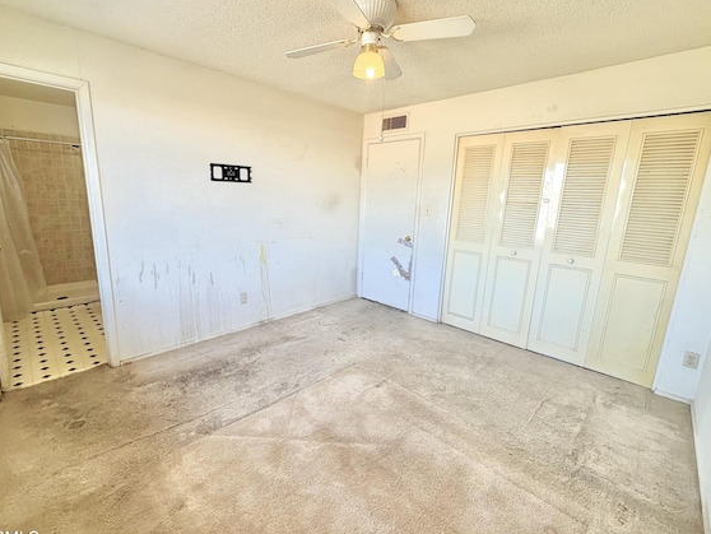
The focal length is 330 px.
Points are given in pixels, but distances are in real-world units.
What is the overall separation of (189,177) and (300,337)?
1.74m

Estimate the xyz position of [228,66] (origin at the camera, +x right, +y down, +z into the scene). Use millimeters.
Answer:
(-1042, -1633, 2590)

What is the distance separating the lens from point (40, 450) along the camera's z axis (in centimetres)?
167

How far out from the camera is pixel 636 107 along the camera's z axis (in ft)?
7.81

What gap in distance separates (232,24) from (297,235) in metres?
2.03

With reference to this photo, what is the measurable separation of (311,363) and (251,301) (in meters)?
1.06

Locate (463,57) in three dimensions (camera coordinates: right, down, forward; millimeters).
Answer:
(756, -1485, 2316)

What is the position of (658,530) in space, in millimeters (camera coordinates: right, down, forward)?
(1293, 1130, 1480)

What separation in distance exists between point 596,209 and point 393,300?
223cm

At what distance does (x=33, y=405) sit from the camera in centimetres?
200

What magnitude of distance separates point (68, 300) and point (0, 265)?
2.41ft

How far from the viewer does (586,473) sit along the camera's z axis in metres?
1.76

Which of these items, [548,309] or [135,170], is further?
[548,309]

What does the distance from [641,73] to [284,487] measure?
135 inches

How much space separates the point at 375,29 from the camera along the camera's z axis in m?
1.68

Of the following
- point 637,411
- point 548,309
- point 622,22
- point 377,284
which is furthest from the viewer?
point 377,284

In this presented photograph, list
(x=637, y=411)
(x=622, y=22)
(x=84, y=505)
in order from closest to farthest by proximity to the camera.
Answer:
(x=84, y=505)
(x=622, y=22)
(x=637, y=411)

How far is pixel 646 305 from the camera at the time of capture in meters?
2.54

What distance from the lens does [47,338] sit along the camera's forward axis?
9.63ft

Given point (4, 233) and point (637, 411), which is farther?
point (4, 233)

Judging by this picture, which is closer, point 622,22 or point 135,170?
point 622,22

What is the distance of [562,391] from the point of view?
8.14 ft

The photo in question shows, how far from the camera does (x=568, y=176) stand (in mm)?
2745
